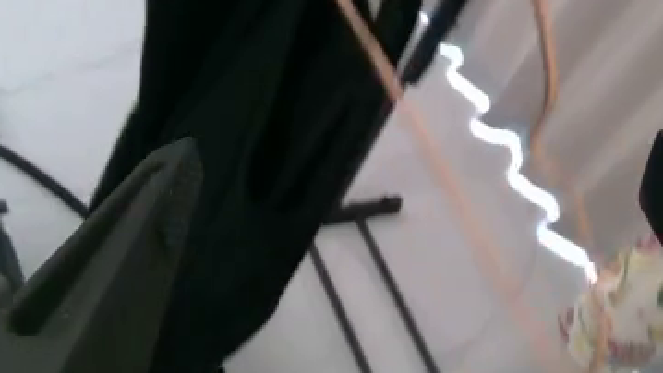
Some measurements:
Estimate depth: the surface at (434,248). Round it.
The camera is 1.4 meters from the surface at (434,248).
Estimate depth: the surface at (420,144). Round it.
The camera is 1.6 meters from the surface at (420,144).
Estimate depth: the surface at (626,139). Round it.
The camera is 1.4 meters from the surface at (626,139).
Estimate depth: the surface at (612,233). Round it.
The camera is 1.5 meters from the surface at (612,233).
Estimate depth: the surface at (488,364). Round it.
The camera is 1.3 meters from the surface at (488,364).
